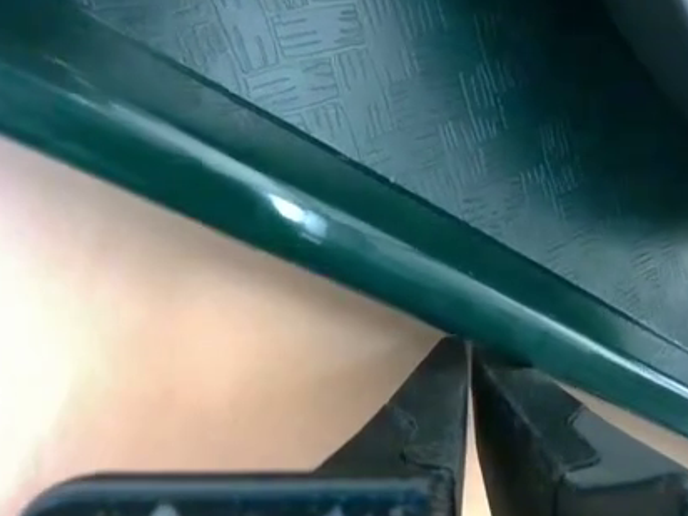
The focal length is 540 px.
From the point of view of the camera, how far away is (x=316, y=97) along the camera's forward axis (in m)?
0.11

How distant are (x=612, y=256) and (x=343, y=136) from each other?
0.261 ft

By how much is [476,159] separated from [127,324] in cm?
8.0

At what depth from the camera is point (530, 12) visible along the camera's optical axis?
0.12 metres

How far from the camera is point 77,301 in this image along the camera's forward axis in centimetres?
10.2

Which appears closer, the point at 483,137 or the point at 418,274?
the point at 418,274

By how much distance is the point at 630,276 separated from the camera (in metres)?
0.14

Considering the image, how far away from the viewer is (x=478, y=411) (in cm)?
9.1

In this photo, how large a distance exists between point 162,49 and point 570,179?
9.6 cm

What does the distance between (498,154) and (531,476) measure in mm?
81

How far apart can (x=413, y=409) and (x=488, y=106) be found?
0.263ft

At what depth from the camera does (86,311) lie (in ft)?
0.34

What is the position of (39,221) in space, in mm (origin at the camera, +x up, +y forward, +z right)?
(6, 101, -52)

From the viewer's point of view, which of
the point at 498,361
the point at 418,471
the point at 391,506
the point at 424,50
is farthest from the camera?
the point at 424,50

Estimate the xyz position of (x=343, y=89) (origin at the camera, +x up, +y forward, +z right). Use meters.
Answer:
(0.035, 0.113, 0.000)

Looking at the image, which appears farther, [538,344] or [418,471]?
[538,344]

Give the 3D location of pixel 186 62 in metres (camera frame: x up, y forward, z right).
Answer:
(0.036, 0.105, -0.029)

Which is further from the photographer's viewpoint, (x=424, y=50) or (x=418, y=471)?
(x=424, y=50)

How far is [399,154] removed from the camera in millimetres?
117

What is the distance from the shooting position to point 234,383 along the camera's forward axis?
4.41 inches

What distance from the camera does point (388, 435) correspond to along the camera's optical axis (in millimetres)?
65

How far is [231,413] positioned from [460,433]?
0.06 metres

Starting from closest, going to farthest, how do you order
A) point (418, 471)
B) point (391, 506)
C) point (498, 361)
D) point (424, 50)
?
point (391, 506) → point (418, 471) → point (498, 361) → point (424, 50)
